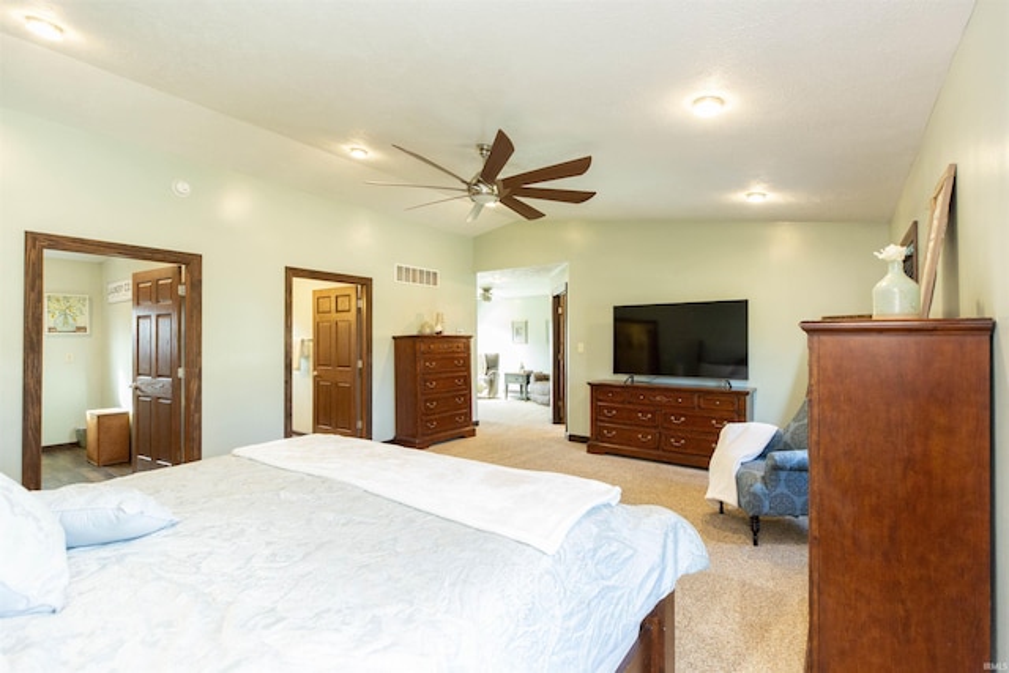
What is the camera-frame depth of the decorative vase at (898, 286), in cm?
172.7
